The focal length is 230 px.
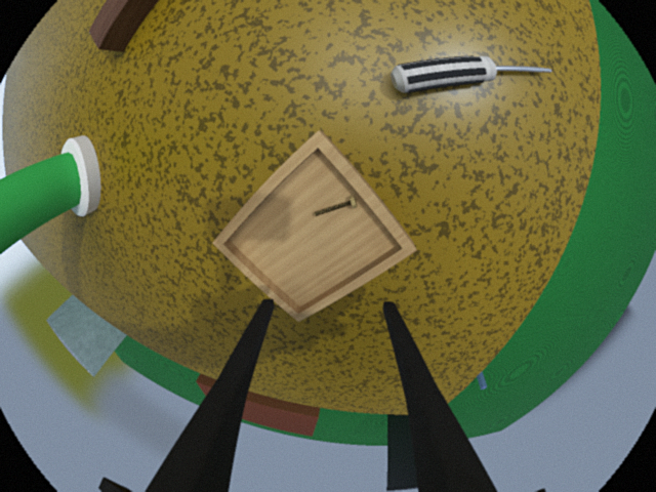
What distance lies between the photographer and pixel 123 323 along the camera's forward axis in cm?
26.1

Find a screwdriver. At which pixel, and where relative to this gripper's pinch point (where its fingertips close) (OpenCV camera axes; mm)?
(450, 73), offset (58, -115, -49)

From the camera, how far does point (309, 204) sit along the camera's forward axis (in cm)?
12.9

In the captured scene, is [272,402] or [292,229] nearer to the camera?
[292,229]

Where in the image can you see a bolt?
(337, 206)

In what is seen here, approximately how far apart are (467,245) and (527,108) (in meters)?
0.10

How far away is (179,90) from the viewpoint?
0.10 meters

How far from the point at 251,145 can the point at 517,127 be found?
0.533ft

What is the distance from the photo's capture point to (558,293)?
1.14m

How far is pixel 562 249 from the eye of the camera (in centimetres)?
11.8

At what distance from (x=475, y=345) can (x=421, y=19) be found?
261mm

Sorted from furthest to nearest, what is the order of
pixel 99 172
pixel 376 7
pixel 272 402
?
1. pixel 272 402
2. pixel 99 172
3. pixel 376 7

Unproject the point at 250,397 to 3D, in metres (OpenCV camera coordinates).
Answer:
(-0.522, 1.020, 1.237)

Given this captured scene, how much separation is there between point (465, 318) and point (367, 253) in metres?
0.11

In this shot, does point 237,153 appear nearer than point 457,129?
No

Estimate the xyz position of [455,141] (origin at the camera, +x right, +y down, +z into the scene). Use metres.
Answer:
(0.071, -0.058, 0.104)

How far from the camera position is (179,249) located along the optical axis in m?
0.16

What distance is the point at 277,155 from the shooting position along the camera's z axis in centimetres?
12.1

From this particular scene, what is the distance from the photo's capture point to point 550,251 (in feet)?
0.40

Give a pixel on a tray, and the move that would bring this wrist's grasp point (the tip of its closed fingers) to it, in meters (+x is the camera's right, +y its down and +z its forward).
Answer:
(309, 243), offset (-0.012, -0.035, 0.017)
